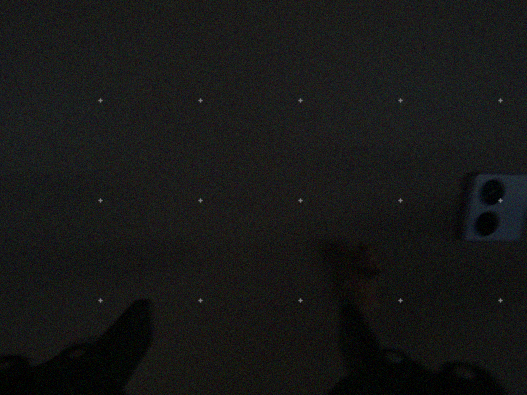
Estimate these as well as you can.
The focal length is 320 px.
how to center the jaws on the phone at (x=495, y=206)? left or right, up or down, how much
Right 11.6 in, then up 1.4 in.

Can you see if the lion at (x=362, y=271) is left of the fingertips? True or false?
False.

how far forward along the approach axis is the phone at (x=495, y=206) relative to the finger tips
About 9.1 in.

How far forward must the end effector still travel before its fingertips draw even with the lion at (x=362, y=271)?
About 7.4 in.

